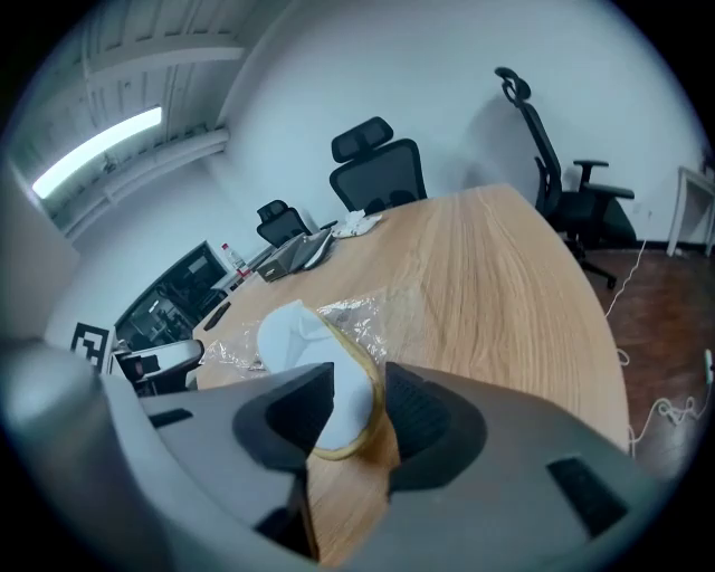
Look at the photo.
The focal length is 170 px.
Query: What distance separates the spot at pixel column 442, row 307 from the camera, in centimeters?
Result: Looks like 17.7 centimeters.
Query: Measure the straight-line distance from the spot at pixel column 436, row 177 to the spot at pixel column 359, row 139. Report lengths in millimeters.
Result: ~652 millimeters
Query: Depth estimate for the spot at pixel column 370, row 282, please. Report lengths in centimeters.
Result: That's 28.7 centimeters.
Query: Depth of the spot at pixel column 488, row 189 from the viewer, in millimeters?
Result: 383 millimeters, roughly.
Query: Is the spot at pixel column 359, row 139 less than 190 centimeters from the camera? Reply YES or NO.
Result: YES.
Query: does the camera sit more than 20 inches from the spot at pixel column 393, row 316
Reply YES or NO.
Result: NO.
